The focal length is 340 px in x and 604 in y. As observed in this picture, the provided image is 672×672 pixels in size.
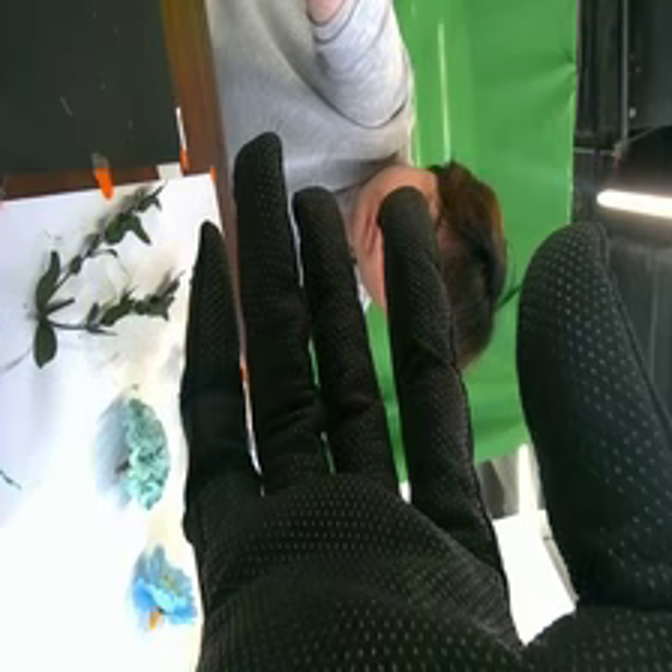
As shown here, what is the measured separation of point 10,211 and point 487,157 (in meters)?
1.684

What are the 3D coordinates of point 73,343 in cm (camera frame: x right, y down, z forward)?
(-16.5, 0.3, 20.9)

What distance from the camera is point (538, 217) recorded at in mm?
1630

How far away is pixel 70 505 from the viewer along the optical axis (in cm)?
19.8

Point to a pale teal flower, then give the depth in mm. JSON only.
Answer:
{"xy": [145, 454], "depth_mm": 236}

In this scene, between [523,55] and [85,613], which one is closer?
[85,613]

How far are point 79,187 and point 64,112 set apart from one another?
0.027m

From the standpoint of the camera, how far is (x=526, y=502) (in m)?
3.882

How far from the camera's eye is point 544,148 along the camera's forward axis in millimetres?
1564

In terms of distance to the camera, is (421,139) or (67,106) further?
(421,139)

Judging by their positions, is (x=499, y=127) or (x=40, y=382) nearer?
(x=40, y=382)

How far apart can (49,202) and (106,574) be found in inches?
5.33

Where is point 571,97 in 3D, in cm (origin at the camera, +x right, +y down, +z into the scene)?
(105.2, -60.2, 152.2)

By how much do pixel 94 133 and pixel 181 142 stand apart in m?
0.127

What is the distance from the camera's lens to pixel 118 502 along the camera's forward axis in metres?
0.234

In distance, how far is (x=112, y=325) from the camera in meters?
0.241

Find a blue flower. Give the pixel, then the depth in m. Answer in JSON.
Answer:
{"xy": [163, 586], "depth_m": 0.247}

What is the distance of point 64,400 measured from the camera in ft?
0.654

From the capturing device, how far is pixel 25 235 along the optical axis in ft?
0.603
